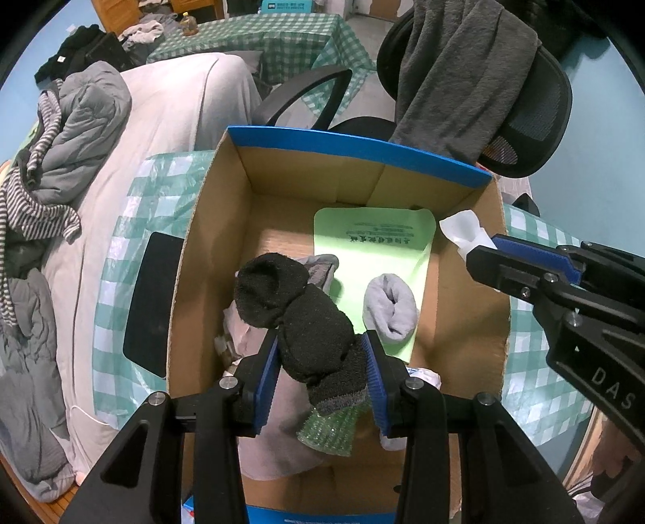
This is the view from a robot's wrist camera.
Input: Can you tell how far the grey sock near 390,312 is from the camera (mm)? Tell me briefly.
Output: Approximately 208 millimeters.
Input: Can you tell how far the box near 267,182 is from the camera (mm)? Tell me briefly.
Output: It's roughly 237 millimeters from the lens.
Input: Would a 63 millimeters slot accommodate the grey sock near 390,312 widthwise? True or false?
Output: true
